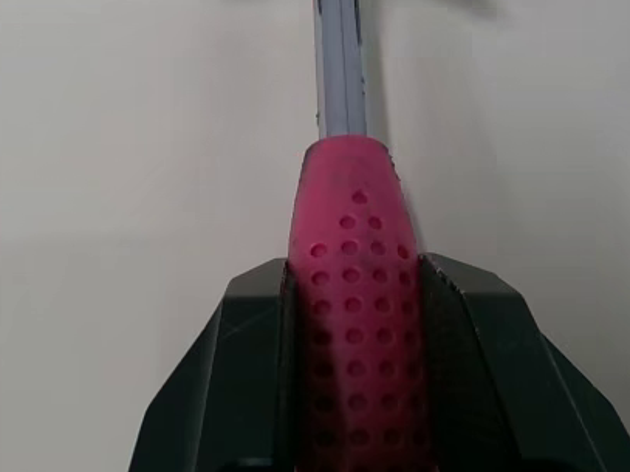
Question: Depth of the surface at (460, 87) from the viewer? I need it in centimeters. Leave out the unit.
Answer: 14.4

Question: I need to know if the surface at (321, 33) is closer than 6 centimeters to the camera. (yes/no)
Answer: No

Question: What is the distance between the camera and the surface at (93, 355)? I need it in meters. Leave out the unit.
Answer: 0.107

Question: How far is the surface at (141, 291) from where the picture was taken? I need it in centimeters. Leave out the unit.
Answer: 11.3

